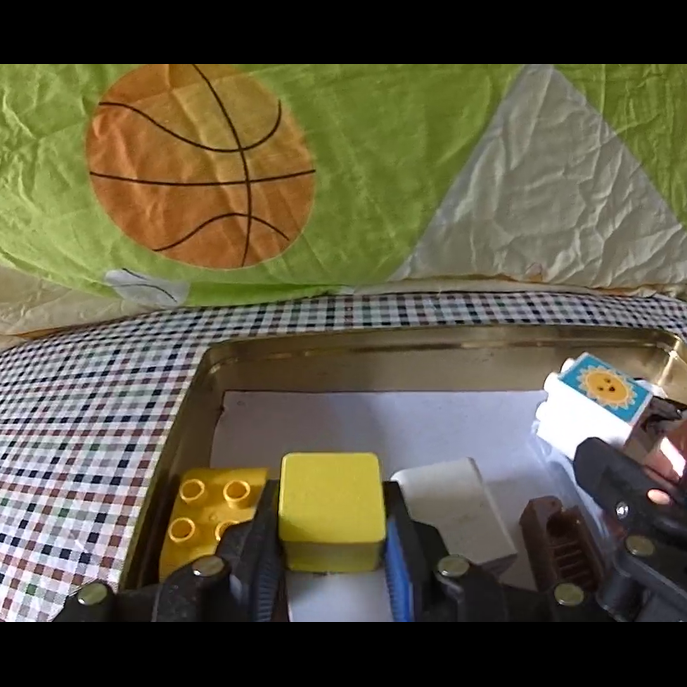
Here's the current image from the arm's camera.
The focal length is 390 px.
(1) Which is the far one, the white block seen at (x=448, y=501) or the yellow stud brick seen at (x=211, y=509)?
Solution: white block
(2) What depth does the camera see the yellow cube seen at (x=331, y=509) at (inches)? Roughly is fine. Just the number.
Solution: 4
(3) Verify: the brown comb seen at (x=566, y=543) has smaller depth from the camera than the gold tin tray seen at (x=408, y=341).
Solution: Yes.
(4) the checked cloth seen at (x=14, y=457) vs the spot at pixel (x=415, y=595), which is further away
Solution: checked cloth seen at (x=14, y=457)
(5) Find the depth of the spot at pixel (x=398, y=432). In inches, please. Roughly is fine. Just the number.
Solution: 7
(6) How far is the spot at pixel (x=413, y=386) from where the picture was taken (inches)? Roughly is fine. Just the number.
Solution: 8
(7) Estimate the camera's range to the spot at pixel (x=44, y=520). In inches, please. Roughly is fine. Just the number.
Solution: 6
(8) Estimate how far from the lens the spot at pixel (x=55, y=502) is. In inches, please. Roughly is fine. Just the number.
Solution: 6
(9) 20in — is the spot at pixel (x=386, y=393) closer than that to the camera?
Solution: Yes.
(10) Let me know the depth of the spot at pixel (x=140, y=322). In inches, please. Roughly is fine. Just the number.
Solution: 12
